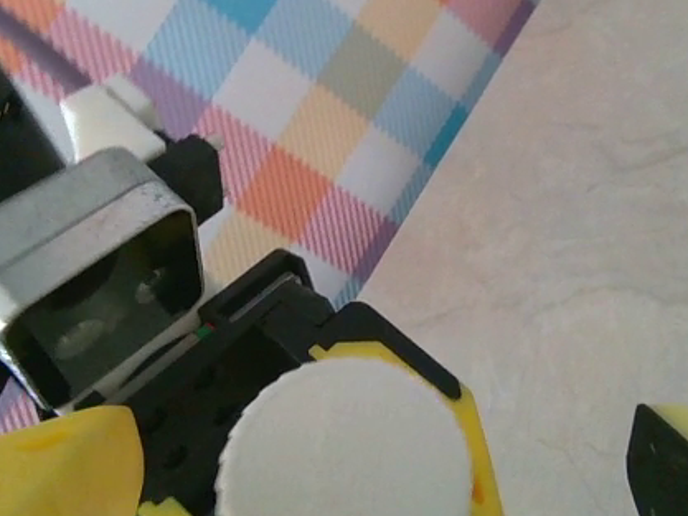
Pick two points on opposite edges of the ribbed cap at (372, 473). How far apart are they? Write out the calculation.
Actual size ≈ 4.0 cm
Opposite edges: (218, 473), (471, 473)
Apparent size = 471 − 218 = 253 px
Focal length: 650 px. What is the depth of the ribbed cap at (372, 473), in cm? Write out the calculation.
Distance from the camera = focal length × actual size / apparent size = 650 × 4.0 / 253 = 10.3 cm
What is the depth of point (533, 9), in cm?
86.4
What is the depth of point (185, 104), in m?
0.716
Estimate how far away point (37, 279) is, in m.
0.112
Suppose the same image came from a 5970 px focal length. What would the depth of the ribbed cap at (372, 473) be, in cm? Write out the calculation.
Distance from the camera = focal length × actual size / apparent size = 5970 × 4.0 / 253 = 94.4 cm
